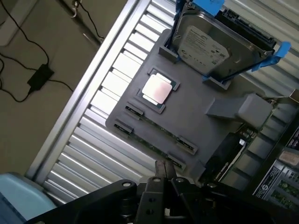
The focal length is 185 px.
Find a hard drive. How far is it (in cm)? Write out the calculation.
Location: (207, 45)
Endpoints: (179, 18), (253, 66)
Span in the image = √((253 - 179)² + (66 - 18)²) = 88 px
Physical span ≈ 9.9 cm
Depth = focal length × physical span / span in the image = 185 × 9.9 / 88 = 20.8 cm
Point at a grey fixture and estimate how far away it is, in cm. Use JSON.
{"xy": [196, 119], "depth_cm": 32.7}
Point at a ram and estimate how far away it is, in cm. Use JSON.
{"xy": [150, 145], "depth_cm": 32.9}
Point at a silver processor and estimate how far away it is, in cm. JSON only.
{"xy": [157, 90], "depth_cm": 31.2}
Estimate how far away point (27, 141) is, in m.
1.207
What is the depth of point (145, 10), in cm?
33.1
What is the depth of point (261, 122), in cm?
19.0
